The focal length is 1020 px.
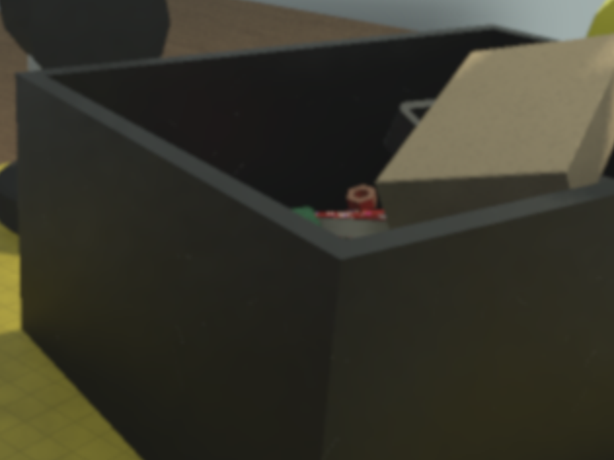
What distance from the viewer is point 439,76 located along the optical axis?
0.782m

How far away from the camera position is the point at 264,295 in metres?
0.410

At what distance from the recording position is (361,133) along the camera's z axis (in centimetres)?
75.3

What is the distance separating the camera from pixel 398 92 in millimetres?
762

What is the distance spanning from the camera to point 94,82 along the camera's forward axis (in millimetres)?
602

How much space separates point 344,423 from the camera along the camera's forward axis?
399mm

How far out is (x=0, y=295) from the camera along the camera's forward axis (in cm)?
68.6

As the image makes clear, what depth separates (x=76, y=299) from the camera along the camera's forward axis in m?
0.563

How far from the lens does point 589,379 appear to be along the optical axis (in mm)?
495
